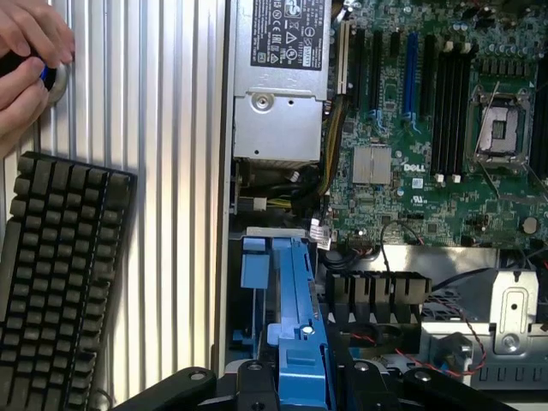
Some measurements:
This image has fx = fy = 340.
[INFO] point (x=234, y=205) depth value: 25.9 centimeters
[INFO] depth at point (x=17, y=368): 37.3 centimeters
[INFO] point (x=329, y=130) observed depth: 30.3 centimeters
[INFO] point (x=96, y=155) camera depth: 39.0 centimeters
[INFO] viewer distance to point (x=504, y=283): 32.3 centimeters
